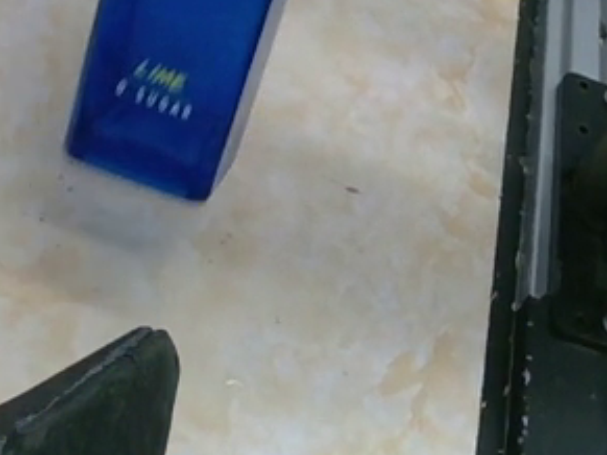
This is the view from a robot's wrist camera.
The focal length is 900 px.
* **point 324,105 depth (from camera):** 51.4 cm.
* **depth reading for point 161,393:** 14.8 cm.
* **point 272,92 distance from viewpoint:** 50.9 cm.
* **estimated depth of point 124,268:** 42.6 cm.
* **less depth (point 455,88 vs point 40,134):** Point 40,134.
